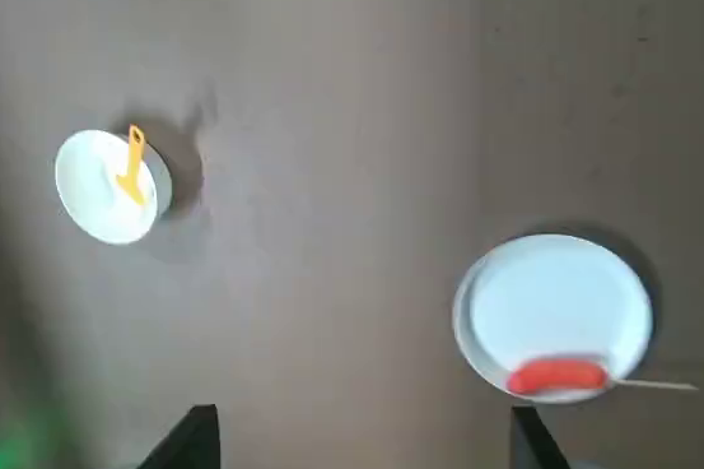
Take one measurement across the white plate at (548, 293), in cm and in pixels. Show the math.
Actual size: about 18.6 cm
Opposite edges: (454, 321), (648, 298)
Apparent size = sqrt((648 - 454)^2 + (321 - 298)^2) = 195 px
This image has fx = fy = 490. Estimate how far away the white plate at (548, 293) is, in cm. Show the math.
Distance = focal length * actual size / apparent size = 490 * 18.6 / 195 = 46.7 cm
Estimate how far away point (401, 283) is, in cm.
52.2
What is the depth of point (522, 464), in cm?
12.2
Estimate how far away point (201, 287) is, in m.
0.577
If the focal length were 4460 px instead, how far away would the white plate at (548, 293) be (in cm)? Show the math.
Distance = focal length * actual size / apparent size = 4460 * 18.6 / 195 = 425.4 cm
